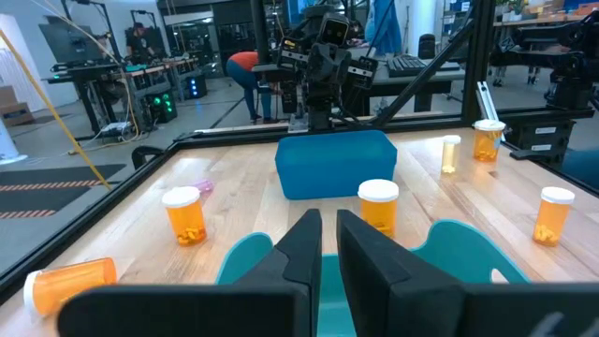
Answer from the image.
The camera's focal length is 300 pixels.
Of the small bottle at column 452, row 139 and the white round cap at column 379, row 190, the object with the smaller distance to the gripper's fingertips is the white round cap.
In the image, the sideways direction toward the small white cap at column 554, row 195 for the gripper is right.
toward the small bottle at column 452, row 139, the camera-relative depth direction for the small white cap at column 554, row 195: farther
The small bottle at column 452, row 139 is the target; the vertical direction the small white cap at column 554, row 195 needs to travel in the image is up.
